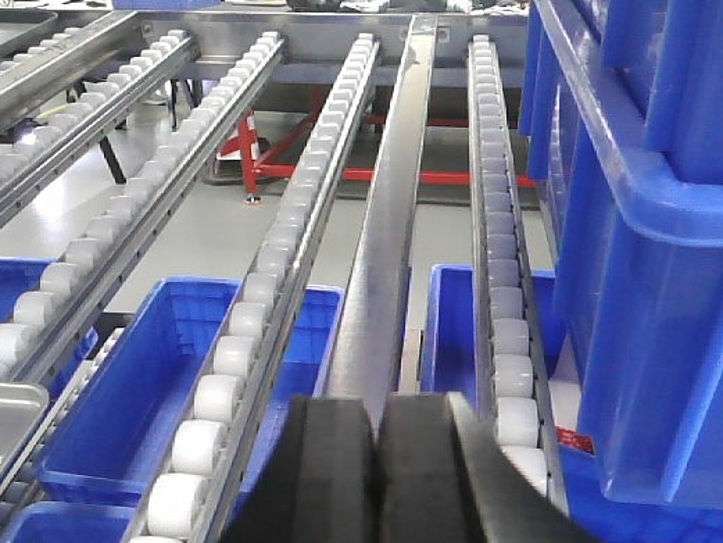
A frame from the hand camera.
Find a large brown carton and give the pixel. I don't see a large brown carton.
